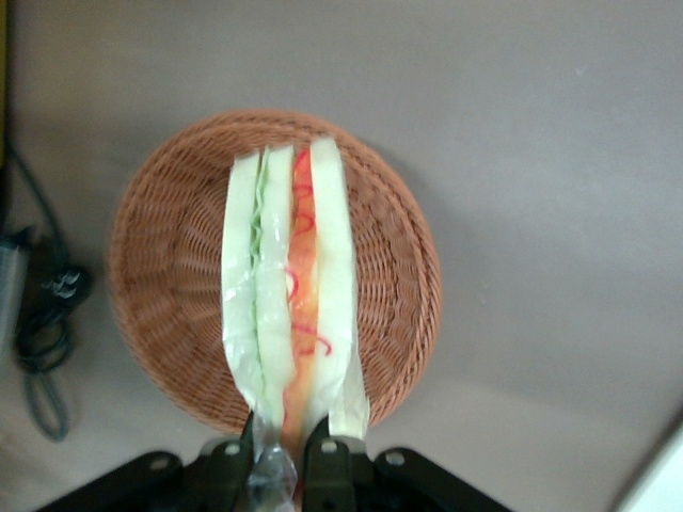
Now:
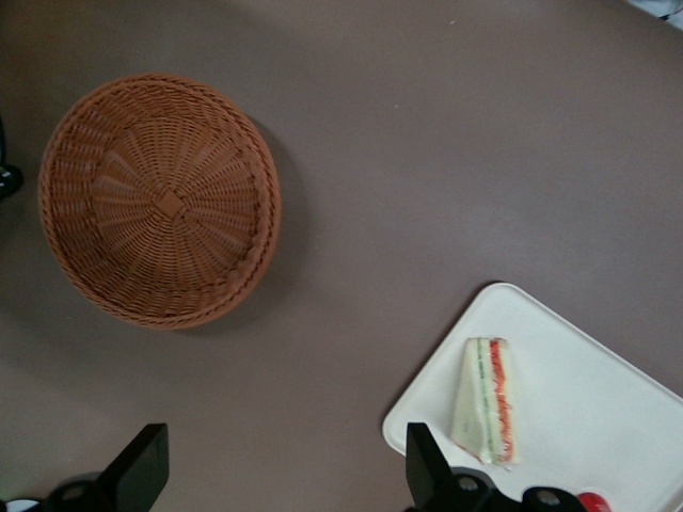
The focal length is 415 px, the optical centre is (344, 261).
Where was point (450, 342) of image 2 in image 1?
out of view
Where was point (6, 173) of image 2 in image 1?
[73, 279]
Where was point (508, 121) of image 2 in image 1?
out of view
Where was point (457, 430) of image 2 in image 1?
out of view
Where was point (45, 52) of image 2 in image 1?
[82, 118]
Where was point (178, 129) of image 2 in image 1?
hidden
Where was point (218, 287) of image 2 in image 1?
hidden
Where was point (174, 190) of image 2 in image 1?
hidden
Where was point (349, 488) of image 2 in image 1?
out of view
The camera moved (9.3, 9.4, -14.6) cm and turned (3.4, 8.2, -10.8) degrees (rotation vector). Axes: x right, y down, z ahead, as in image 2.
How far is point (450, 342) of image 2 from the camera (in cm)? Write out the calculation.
Match in image 1: out of view, so can't triangulate
Estimated depth: about 52.5 cm
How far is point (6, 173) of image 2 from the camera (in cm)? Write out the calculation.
Match in image 1: (73, 279)
Lens distortion: small
With the camera's turn undone = (73, 279) rotated by (-3.4, -8.2, 10.8) degrees = (-22, 244)
Parallax in y = 244 - 173 = 71 px
Pixels from centre = 244 - 261 = -17 px
Depth = (focal length * move down - pixels from centre * move ahead) / parallax = (415 * 9.4 - (-17) * (-14.6)) / 71 = (3901 - 248.2) / 71 = 3652.8 / 71 = 51.4 cm
